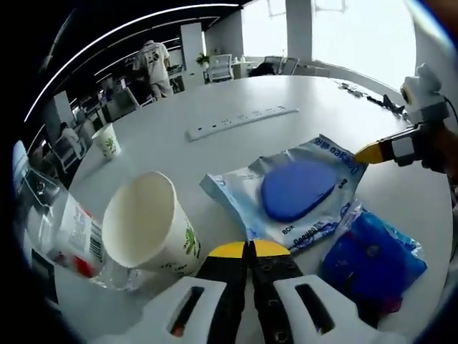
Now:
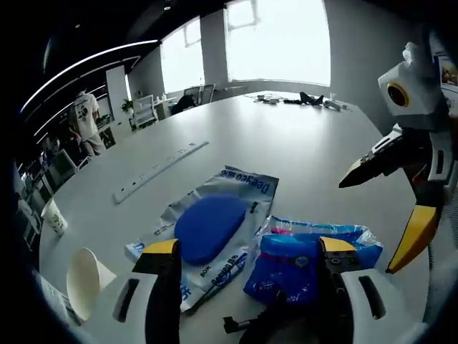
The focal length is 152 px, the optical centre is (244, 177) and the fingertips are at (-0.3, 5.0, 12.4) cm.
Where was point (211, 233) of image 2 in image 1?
[300, 196]
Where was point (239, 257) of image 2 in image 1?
[324, 225]
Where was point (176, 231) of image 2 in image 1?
[264, 184]
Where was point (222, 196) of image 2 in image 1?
[315, 164]
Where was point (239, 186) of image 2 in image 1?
[332, 159]
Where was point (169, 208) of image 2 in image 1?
[260, 160]
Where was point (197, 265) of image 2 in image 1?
[281, 222]
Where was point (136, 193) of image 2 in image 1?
[216, 135]
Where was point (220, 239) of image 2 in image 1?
[310, 203]
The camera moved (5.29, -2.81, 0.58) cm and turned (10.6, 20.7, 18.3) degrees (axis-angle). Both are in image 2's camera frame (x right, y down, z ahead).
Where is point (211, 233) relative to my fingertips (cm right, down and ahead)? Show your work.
Match in image 1: (300, 196)
Lens distortion: too large to triangulate
Depth ≈ 16.7 cm
Right of the camera ≈ -3.8 cm
Down from the camera ≈ 6.7 cm
Offset = (right, down, depth) − fingertips = (-3.8, 6.7, 16.7) − (-0.3, 5.0, 12.4) = (-3.5, 1.7, 4.3) cm
Is that point where the fingertips would close? no
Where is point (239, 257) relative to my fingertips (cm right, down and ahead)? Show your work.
Match in image 1: (324, 225)
Lens distortion: too large to triangulate
Depth ≈ 14.7 cm
Right of the camera ≈ -0.5 cm
Down from the camera ≈ 8.6 cm
Offset = (right, down, depth) − fingertips = (-0.5, 8.6, 14.7) − (-0.3, 5.0, 12.4) = (-0.2, 3.6, 2.3) cm
Is that point where the fingertips would close? no
